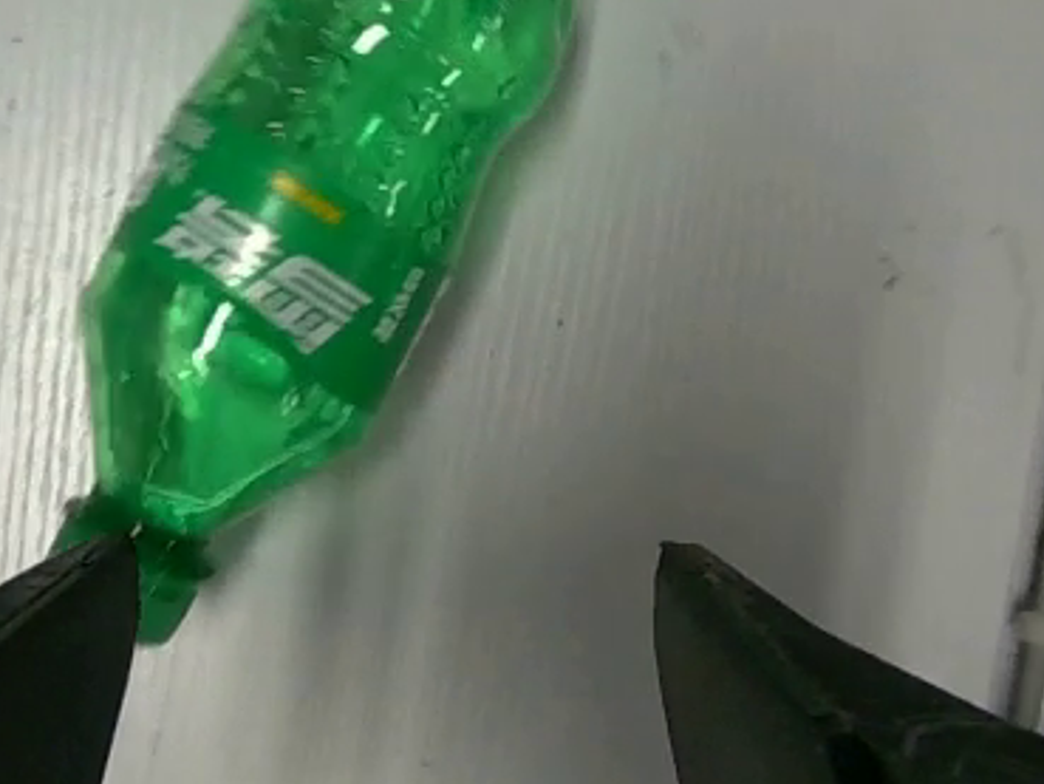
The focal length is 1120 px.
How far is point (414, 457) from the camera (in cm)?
25.9
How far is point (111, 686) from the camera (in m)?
0.141
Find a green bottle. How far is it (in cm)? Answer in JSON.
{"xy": [261, 292], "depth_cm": 19.8}
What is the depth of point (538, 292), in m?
0.259
